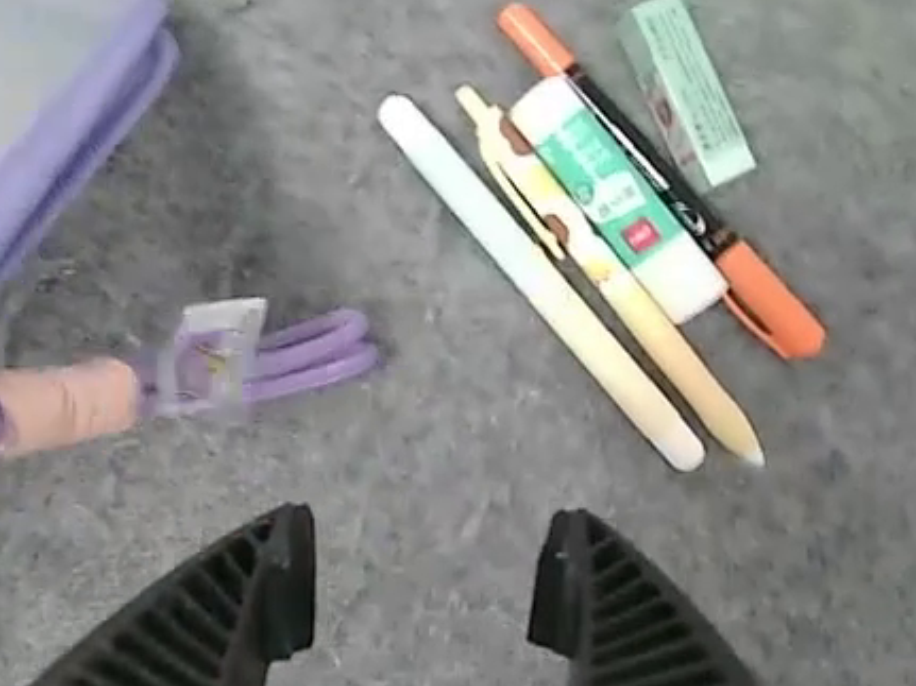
Q1. What is the true 3D distance from the yellow pencil at [645, 319] to the green eraser at [687, 86], in centimeters?
A1. 7.1 cm.

Q2. What does the green eraser measure lengthwise, in centimeters?
A2. 6.0 cm.

Q3. Measure how far the pale pen at [538, 287] and the orange-capped marker at [772, 319] are from each other. I need it in centimeters.
A3. 7.0 cm.

